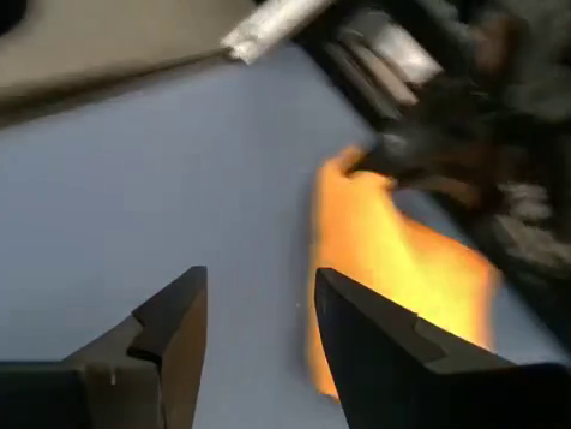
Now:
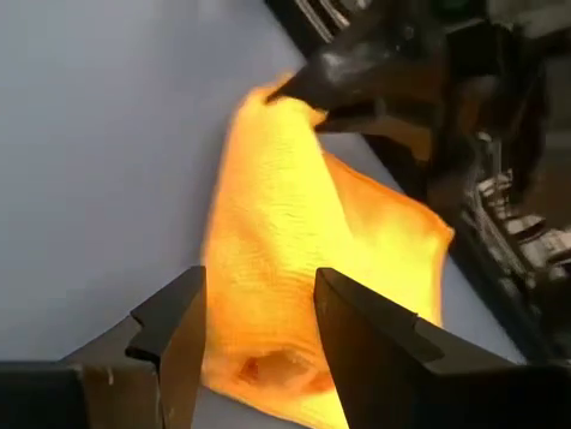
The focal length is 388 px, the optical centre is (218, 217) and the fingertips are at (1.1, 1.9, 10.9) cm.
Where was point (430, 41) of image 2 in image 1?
[471, 126]
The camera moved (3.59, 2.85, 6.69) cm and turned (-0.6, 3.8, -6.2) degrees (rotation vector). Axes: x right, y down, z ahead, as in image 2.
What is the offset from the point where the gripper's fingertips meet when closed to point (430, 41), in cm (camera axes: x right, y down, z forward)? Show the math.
In image 1: (471, 126)
Lens distortion: small
With the camera's turn undone = (471, 126) rotated by (0.6, -3.8, 6.2) degrees = (444, 151)
Disparity in y = 151 - 41 = 110 px
Pixels from centre = 151 - 217 = -66 px
Depth = (focal length * move down - pixels from centre * move ahead) / disparity = (388 * 2.85 - (-66) * 6.69) / 110 = (1105.8 - (-441.54)) / 110 = 1547.34 / 110 = 14.1 cm
Right of the camera = (x - centre x) * depth / focal length = (430 - 218) * 14.1 / 388 = 7.7 cm
Down from the camera = (y - centre y) * depth / focal length = (41 - 217) * 14.1 / 388 = -6.4 cm
From the fingertips = (right, down, depth) - fingertips = (7.7, -6.4, 14.1) - (1.1, 1.9, 10.9) = (6.6, -8.3, 3.2) cm
Between the fingers? no
